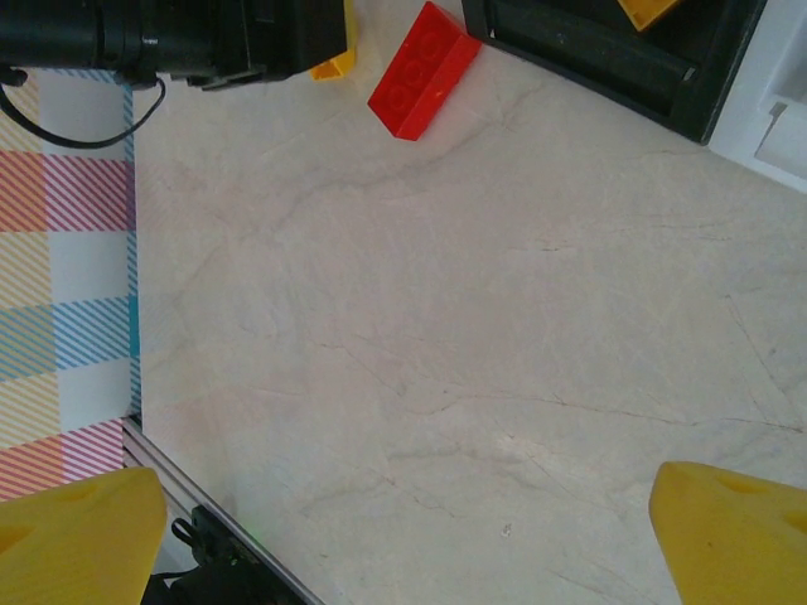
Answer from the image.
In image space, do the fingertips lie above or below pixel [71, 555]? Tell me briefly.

The fingertips appear above pixel [71, 555] in the picture.

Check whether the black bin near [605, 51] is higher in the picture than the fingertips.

Yes.

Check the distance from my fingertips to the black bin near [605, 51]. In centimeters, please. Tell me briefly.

That's about 17.8cm.

